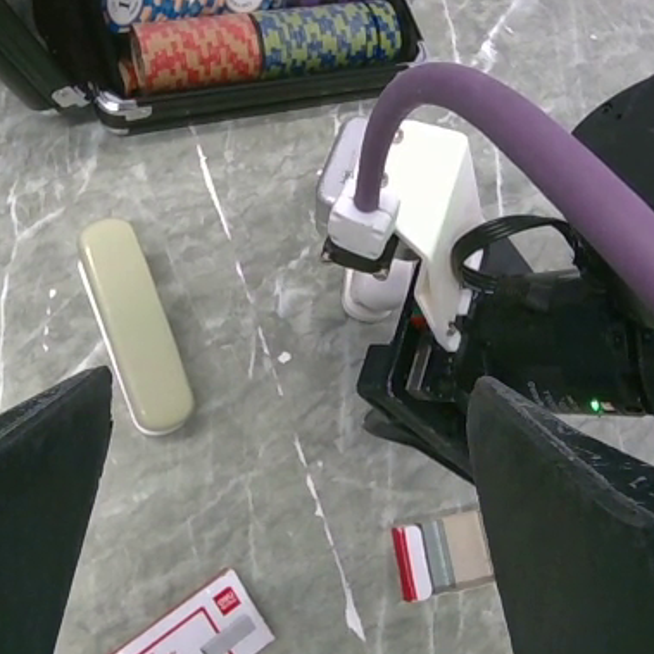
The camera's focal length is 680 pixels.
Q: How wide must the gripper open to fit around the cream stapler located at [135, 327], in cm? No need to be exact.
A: 3 centimetres
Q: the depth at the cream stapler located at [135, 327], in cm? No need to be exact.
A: 32 centimetres
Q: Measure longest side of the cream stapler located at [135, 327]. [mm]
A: 105 millimetres
